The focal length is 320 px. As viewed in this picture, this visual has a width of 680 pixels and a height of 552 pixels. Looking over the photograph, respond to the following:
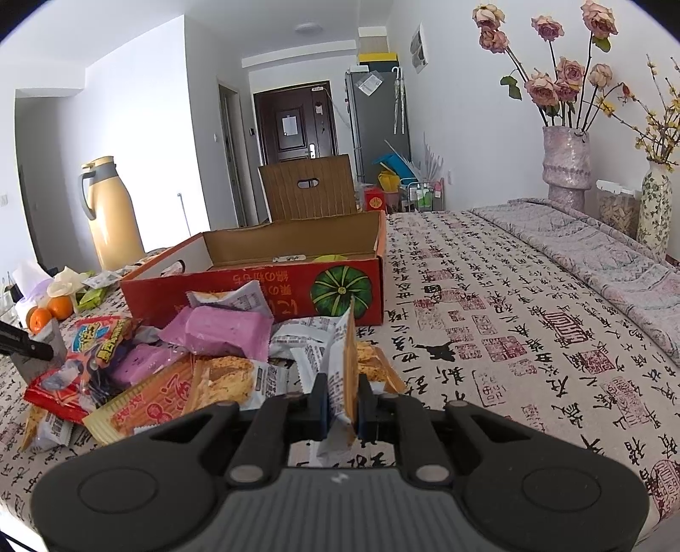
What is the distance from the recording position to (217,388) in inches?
8.30

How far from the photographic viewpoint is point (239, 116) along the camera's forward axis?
350.3cm

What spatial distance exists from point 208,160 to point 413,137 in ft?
6.535

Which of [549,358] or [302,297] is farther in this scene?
[302,297]

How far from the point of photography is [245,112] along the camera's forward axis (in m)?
3.687

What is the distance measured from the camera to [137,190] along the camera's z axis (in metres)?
2.486

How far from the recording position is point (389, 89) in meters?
2.535

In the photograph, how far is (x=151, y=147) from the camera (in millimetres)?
2316

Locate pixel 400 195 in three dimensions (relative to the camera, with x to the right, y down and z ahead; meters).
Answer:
(0.438, -0.825, 2.220)

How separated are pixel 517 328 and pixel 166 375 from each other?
320 mm

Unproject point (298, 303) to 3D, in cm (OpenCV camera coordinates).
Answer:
(-4.1, -0.3, 30.6)

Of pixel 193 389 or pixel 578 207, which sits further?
pixel 578 207

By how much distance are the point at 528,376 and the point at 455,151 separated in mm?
1789

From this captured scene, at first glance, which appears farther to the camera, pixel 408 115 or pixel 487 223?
pixel 408 115

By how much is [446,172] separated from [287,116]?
336.9 centimetres

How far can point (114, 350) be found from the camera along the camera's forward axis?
0.238 meters

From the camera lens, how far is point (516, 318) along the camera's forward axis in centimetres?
28.6

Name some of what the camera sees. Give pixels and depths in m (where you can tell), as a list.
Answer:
- orange-and-white cracker packet (347, 370)
- red cardboard box (272, 293): 0.304 m
